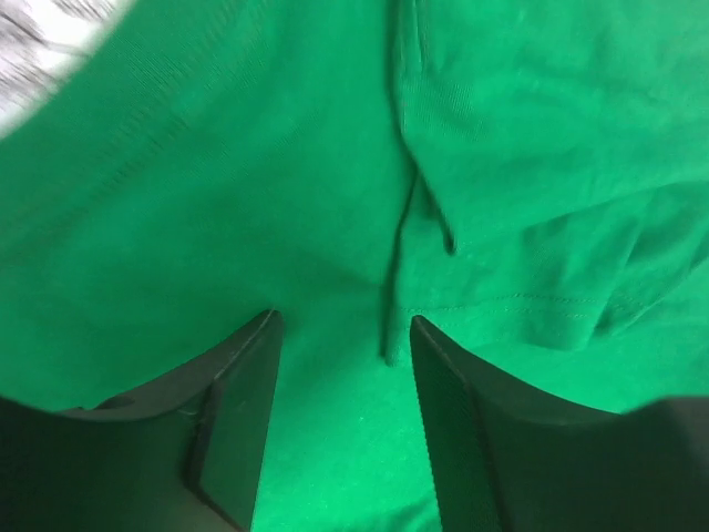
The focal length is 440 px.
is the point at (x=307, y=359) nearer to camera compared to the point at (x=672, y=318)
yes
Let me know the depth of the point at (x=338, y=80). Tell me briefly.
About 127mm.
Which of the point at (x=602, y=283) or the point at (x=466, y=44) is the shorter distance from the camera? Answer in a sentence.
The point at (x=466, y=44) is closer.
